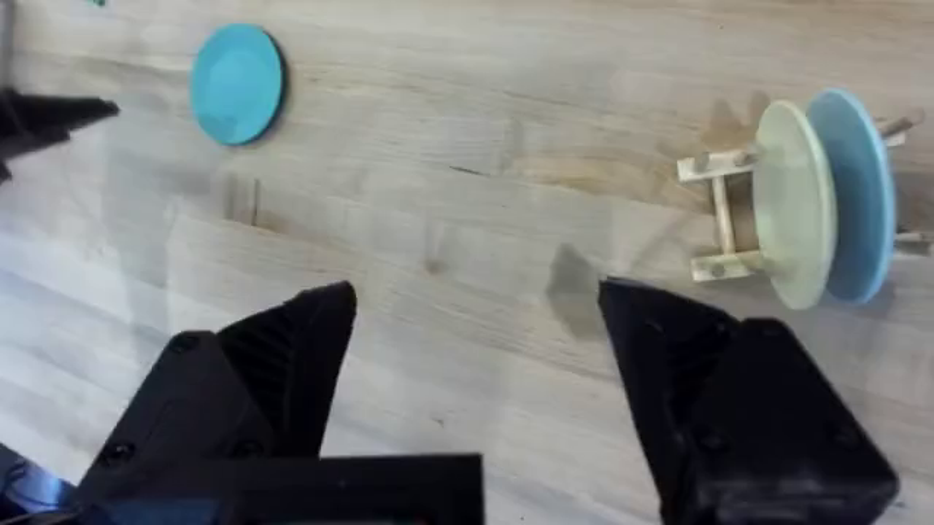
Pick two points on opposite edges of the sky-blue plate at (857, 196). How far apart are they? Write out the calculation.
True size ~ 10.1 cm
Edges: (845, 92), (867, 301)
Apparent size = sqrt((867 - 845)**2 + (301 - 92)**2) = 210 px
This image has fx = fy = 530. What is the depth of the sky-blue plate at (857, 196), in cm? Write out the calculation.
Depth = focal length * true size / apparent size = 530 * 10.1 / 210 = 25.5 cm
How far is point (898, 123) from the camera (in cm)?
31.6
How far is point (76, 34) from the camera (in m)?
0.610
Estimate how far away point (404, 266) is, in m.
0.458
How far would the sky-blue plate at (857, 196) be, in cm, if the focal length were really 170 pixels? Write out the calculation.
Depth = focal length * true size / apparent size = 170 * 10.1 / 210 = 8.2 cm
